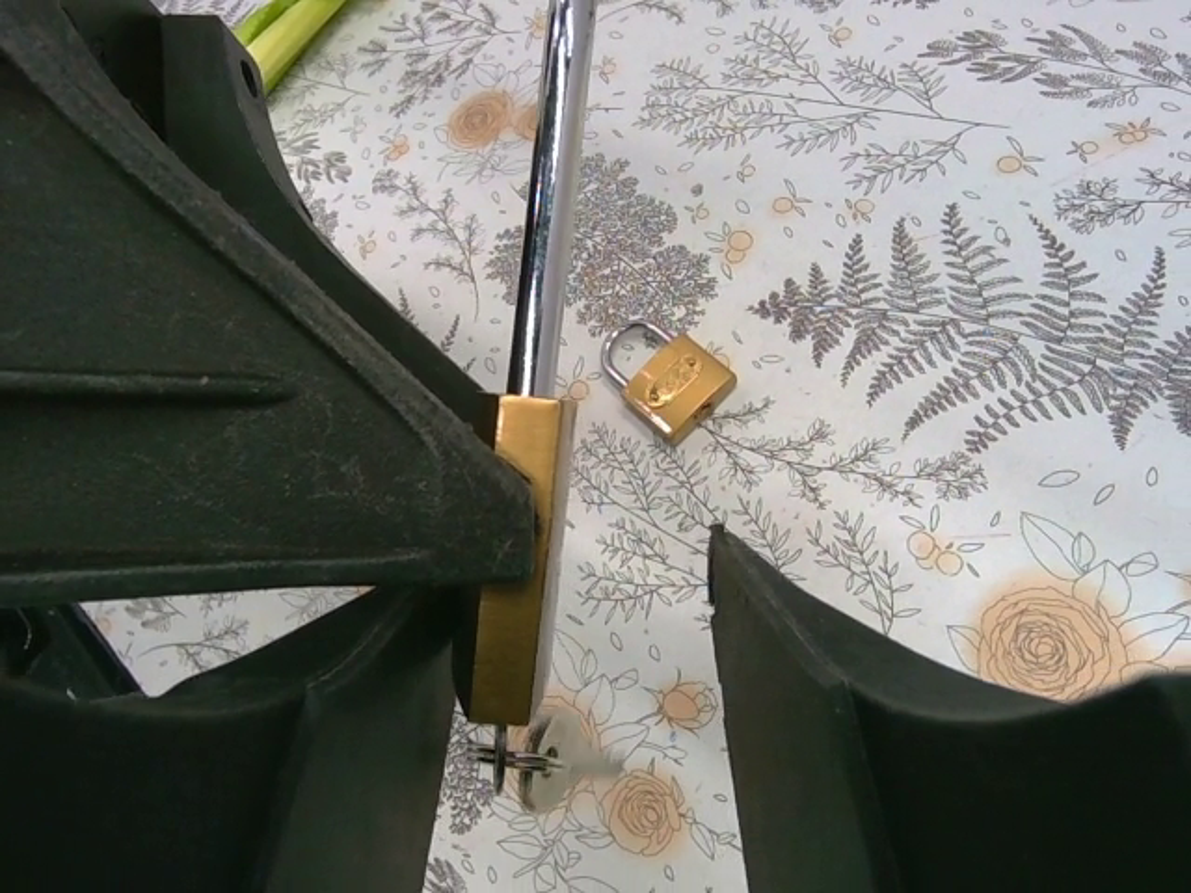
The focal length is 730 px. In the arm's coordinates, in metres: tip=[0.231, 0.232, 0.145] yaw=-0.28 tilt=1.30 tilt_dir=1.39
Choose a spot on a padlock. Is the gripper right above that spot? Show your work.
Padlock: at (510, 652)
Going straight down, the gripper lands at: (589, 548)
Gap right in the picture ≈ 0.006 m (as if seen from straight overhead; perspective puts the point's pixel left of the landing spot)
Gap up in the picture ≈ -0.027 m
Picture right, in the arm's axes = (cos(yaw), sin(yaw)) = (cos(-0.28), sin(-0.28)) = (0.961, -0.276)
Picture up, in the arm's axes = (-sin(yaw), cos(yaw)) = (0.276, 0.961)
Move = gap right * picture right + gap up * picture up = 0.006 * (0.961, -0.276) + (-0.027) * (0.276, 0.961) = (-0.002, -0.028) m
Goal = tip + move = (0.231, 0.232) + (-0.002, -0.028) = (0.229, 0.204) m
Length of the move = sqrt((-0.002)^2 + (-0.028)^2) = 0.028 m
Lined up (within 0.02 m)? 0.028 >= 0.02, so no
